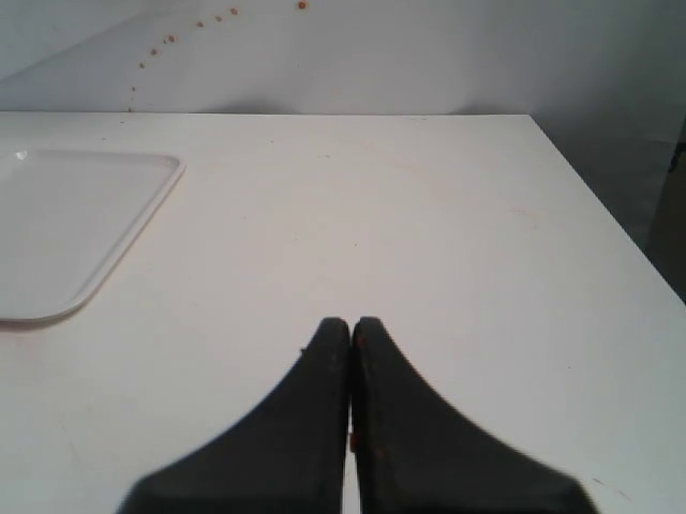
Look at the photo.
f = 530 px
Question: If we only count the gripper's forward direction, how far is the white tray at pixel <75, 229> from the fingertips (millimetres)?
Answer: 347

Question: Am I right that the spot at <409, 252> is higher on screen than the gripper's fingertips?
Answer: yes

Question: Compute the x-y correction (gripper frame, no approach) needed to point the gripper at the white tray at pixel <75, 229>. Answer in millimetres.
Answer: 235 to the left and 87 down

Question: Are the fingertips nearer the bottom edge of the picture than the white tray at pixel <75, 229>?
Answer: yes

